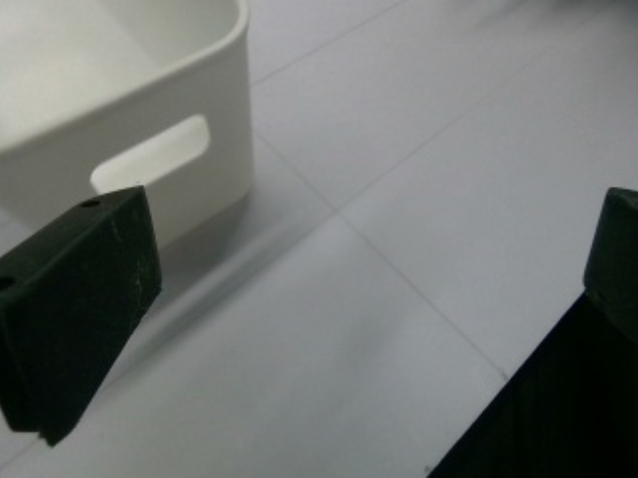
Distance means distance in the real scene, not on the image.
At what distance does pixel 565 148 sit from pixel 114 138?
22.7 centimetres

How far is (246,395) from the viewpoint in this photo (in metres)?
0.17

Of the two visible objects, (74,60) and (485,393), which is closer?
(485,393)

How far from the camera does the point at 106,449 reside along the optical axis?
16.3cm

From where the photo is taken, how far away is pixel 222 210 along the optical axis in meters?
0.21

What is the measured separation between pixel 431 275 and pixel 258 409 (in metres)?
0.10

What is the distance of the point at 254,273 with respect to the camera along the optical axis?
197mm

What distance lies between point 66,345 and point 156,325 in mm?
125

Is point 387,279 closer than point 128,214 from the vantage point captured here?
No

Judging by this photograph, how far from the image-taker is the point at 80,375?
6.9 cm

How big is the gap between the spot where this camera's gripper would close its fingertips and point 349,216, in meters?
0.10

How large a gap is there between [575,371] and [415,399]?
74 millimetres

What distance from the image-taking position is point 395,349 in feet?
0.60

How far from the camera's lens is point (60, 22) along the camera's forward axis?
26.3cm

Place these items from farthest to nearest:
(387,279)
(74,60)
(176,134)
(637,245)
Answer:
(74,60) > (176,134) > (387,279) > (637,245)

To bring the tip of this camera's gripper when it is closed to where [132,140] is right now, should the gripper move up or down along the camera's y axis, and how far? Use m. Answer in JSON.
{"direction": "up", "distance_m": 0.025}

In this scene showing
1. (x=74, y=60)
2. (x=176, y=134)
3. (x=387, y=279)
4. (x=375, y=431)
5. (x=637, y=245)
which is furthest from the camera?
(x=74, y=60)

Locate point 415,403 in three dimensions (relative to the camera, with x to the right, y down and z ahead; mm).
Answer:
(39, 67, 172)

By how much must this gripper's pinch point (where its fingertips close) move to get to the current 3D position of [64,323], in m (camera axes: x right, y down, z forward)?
(-0.048, 0.017, -0.042)

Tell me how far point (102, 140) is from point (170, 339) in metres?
0.09

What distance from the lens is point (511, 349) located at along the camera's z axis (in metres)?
0.18

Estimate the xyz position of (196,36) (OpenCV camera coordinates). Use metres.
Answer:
(-0.049, -0.081, 0.177)

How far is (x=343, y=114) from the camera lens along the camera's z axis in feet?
0.79

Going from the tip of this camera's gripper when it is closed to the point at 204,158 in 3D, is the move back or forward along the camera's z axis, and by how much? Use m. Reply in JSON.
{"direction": "forward", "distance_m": 0.057}

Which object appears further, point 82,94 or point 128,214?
point 82,94

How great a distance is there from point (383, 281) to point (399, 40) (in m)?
0.17

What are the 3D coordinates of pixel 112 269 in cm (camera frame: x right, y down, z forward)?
(-3.5, 0.5, 7.6)
